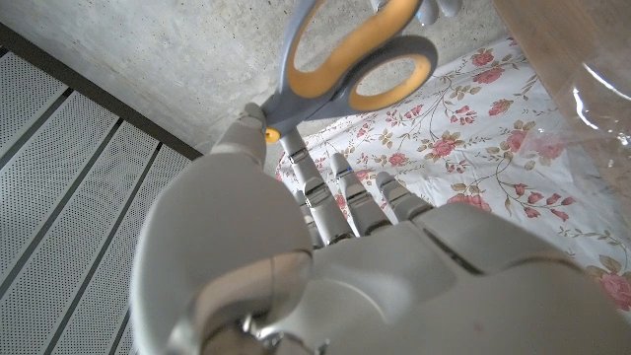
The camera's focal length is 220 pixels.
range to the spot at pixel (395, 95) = 5.4 in
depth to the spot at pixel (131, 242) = 41.7 in
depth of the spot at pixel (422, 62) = 4.5 in
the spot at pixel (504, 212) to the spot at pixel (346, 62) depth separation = 13.5 in
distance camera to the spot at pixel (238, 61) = 37.0 in
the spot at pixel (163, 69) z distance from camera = 39.9 in
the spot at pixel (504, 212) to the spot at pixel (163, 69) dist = 52.5 in
